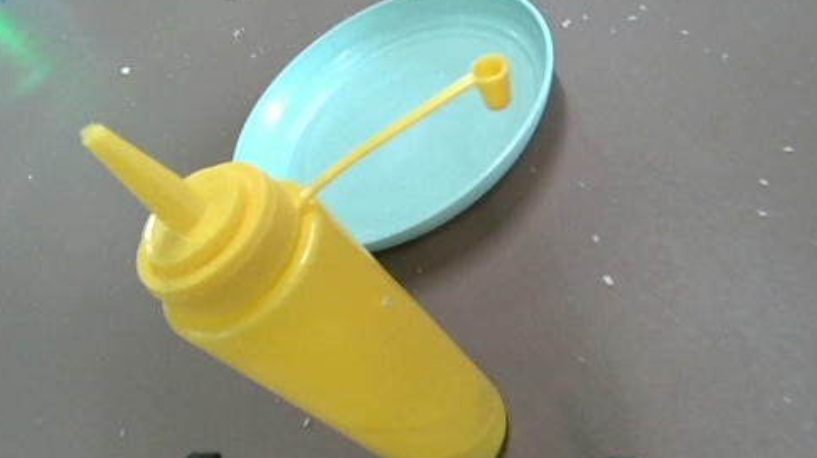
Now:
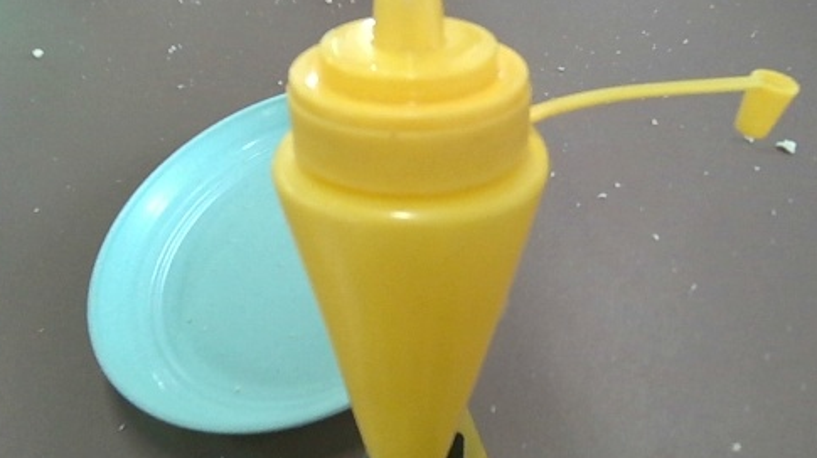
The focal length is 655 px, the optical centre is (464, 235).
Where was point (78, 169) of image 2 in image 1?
[188, 137]
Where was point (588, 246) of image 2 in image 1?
[630, 56]
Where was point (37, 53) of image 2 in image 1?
[125, 70]
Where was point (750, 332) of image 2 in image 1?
[781, 71]
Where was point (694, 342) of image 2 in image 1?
[736, 92]
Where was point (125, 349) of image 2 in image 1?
hidden
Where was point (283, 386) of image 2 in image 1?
[408, 216]
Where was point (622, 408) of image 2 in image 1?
[688, 152]
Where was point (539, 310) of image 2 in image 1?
[601, 110]
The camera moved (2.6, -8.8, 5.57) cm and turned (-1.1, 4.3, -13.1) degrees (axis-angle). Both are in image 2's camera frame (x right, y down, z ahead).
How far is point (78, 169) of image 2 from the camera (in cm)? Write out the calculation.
In image 1: (188, 137)
Lens distortion: small
With the camera's turn undone = (188, 137) rotated by (1.1, -4.3, 13.1) degrees = (160, 53)
Shift in y = 53 - 169 = -116 px
Pixels from centre = 53 - 235 = -182 px
Depth = (focal length × move down - pixels from centre × move ahead) / shift = (655 × (-8.8) - (-182) × 5.57) / (-116) = (-5764 - (-1013.74)) / (-116) = -4750.26 / (-116) = 41.0 cm
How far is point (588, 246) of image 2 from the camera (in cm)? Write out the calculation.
In image 1: (630, 56)
Lens distortion: small
With the camera's turn undone = (630, 56) rotated by (1.1, -4.3, 13.1) degrees = (617, 82)
Shift in y = 82 - 246 = -164 px
Pixels from centre = 82 - 235 = -153 px
Depth = (focal length × move down - pixels from centre × move ahead) / shift = (655 × (-8.8) - (-153) × 5.57) / (-164) = (-5764 - (-852.21)) / (-164) = -4911.79 / (-164) = 29.9 cm
